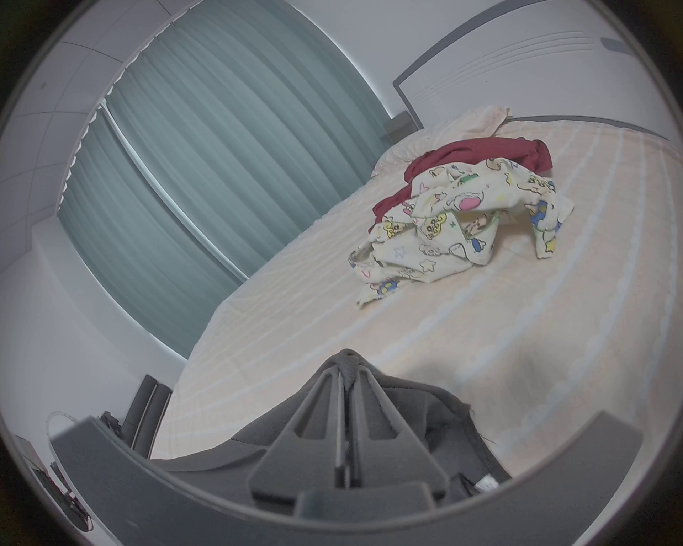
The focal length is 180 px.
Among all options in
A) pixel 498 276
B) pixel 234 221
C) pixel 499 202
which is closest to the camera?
pixel 499 202

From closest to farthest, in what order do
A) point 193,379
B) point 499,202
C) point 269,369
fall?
point 499,202
point 269,369
point 193,379

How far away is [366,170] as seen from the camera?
4.564ft

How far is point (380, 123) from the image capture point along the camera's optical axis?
4.105 feet

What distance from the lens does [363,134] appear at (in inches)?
49.64

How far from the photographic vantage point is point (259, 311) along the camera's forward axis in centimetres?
62.7

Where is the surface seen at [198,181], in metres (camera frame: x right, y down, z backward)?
(-1.104, -0.712, -1.115)

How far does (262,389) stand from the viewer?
1.027 feet

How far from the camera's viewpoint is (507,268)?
188 mm

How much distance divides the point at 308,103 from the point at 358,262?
4.789 feet

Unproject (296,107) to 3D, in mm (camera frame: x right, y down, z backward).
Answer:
(-327, -1226, -1054)

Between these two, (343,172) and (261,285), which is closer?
(261,285)

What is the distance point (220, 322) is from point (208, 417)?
679mm

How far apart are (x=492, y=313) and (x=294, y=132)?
154.5 centimetres

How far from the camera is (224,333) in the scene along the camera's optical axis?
0.71m

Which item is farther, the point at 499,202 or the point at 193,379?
the point at 193,379

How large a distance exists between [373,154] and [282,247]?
42.66 inches

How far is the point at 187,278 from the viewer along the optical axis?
4.629 feet

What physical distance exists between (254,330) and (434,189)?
0.60 metres

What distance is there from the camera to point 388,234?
0.32m

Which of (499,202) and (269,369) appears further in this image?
(269,369)

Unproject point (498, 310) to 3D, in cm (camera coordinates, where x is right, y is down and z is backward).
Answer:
(17.7, 4.1, -16.7)

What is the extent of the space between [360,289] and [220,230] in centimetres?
146.1
